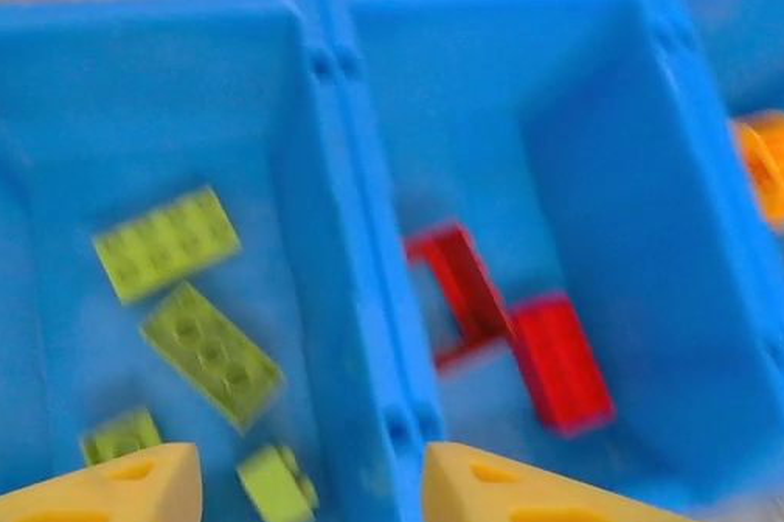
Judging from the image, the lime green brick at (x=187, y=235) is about 63 mm long.
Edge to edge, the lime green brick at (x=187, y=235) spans 36 mm.
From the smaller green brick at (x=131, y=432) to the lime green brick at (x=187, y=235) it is 95 mm.
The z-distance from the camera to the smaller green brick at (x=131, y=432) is 269 mm.
